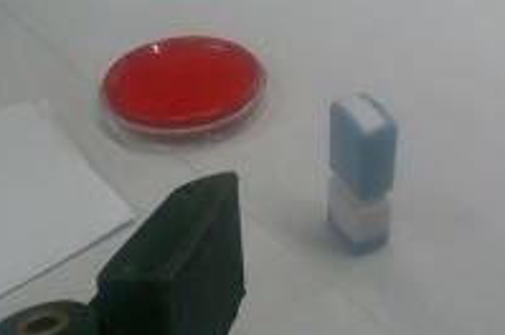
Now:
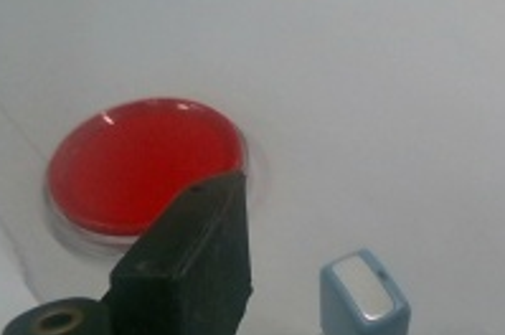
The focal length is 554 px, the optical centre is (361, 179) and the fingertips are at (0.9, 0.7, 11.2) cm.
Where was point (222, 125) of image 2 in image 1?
[245, 59]
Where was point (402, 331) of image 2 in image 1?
[392, 143]
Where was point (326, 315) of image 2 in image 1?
[334, 151]
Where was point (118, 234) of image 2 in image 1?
[164, 129]
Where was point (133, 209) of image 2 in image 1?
[174, 113]
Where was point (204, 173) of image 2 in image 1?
[232, 88]
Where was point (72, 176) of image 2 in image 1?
[124, 88]
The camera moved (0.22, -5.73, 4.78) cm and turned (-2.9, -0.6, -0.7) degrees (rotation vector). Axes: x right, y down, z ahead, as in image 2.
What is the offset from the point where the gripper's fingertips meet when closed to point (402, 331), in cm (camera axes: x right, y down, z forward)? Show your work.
Same point in image 1: (392, 143)
Lens distortion: small
With the camera's turn undone = (392, 143) rotated by (2.9, 0.6, 0.7) degrees = (399, 115)
Disparity in y = 115 - 331 = -216 px
Pixels from centre = 115 - 179 = -64 px
Depth = (focal length * move down - pixels from centre * move ahead) / disparity = (554 * (-5.73) - (-64) * 4.78) / (-216) = (-3174.42 - (-305.92)) / (-216) = -2868.5 / (-216) = 13.3 cm
Right of the camera = (x - centre x) * depth / focal length = (402 - 361) * 13.3 / 554 = 1.0 cm
Down from the camera = (y - centre y) * depth / focal length = (331 - 179) * 13.3 / 554 = 3.6 cm
Offset = (right, down, depth) - fingertips = (1.0, 3.6, 13.3) - (0.9, 0.7, 11.2) = (0.1, 2.9, 2.1) cm
Between the fingers? no
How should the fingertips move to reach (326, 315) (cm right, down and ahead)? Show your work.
Same point in image 1: (334, 151)
Lens distortion: small
With the camera's turn undone = (334, 151) rotated by (2.9, 0.6, 0.7) degrees = (340, 123)
Disparity in y = 123 - 315 = -192 px
Pixels from centre = 123 - 179 = -56 px
Depth = (focal length * move down - pixels from centre * move ahead) / disparity = (554 * (-5.73) - (-56) * 4.78) / (-192) = (-3174.42 - (-267.68)) / (-192) = -2906.74 / (-192) = 15.1 cm
Right of the camera = (x - centre x) * depth / focal length = (326 - 361) * 15.1 / 554 = -1.0 cm
Down from the camera = (y - centre y) * depth / focal length = (315 - 179) * 15.1 / 554 = 3.7 cm
Offset = (right, down, depth) - fingertips = (-1.0, 3.7, 15.1) - (0.9, 0.7, 11.2) = (-1.9, 3.0, 3.9) cm
Between the fingers? no
